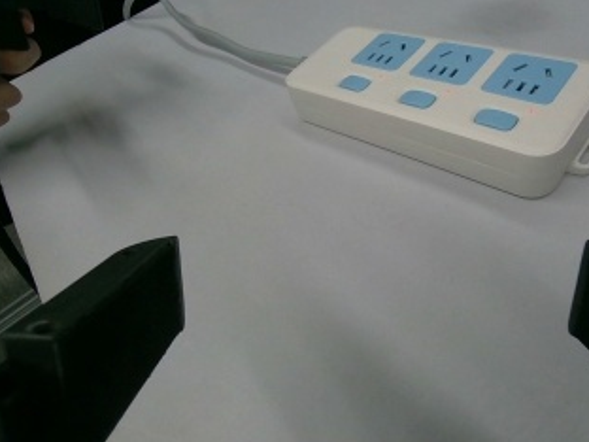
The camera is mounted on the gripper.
The power strip at <452, 99> appears at a camera distance of 20 centimetres.
The camera's distance to the point at <495, 252> comes out to 17 centimetres.
The estimated depth of the point at <108, 193> from the camera is 29 centimetres.
Of the point at <404, 191> and the point at <550, 289>, nearest the camera position is the point at <550, 289>.
Measured from the camera, the point at <250, 374> is 17 centimetres away.
